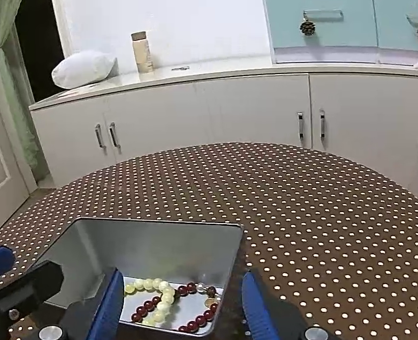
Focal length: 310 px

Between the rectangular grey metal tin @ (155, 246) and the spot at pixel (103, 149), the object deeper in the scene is the spot at pixel (103, 149).
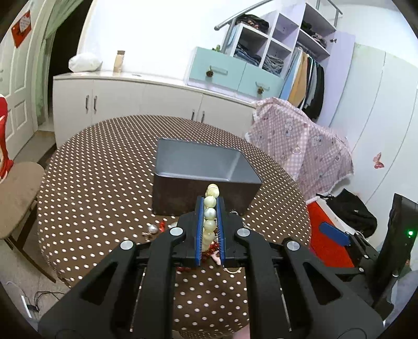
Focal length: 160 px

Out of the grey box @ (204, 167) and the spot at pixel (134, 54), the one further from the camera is the spot at pixel (134, 54).
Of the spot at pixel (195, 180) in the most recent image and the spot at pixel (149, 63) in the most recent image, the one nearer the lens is the spot at pixel (195, 180) in the most recent image.
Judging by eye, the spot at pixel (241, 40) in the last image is 115.0 cm from the camera.
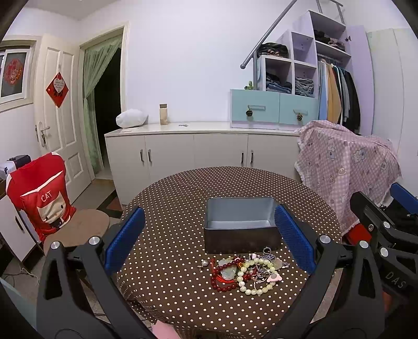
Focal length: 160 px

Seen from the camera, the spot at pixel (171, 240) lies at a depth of 28.8 cm.
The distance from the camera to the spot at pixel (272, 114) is 110.4 cm.
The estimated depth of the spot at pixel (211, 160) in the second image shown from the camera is 22.2 cm.
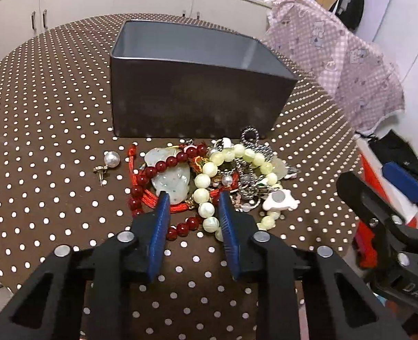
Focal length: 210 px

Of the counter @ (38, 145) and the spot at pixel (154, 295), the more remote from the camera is the counter @ (38, 145).
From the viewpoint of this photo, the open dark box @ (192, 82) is 12.9 cm away.
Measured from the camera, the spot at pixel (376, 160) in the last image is 86.1 cm away.
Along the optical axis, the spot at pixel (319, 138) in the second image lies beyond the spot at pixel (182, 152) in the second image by 56.7 cm.
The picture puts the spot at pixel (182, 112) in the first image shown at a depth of 104.0 cm.
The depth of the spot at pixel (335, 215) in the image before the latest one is 31.4 cm.
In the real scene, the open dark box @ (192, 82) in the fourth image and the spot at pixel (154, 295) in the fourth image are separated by 12.9 cm, point to point.
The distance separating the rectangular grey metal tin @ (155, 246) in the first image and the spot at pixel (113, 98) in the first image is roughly 95.5 cm.
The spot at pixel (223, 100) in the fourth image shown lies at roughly 14.7 cm from the camera.
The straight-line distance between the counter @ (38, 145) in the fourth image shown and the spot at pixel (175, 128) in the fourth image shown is 11.2 cm.
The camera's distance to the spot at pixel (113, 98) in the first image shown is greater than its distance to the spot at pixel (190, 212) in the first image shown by 72.4 cm.
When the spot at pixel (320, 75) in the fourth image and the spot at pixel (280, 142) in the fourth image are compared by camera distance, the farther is the spot at pixel (320, 75) in the fourth image.
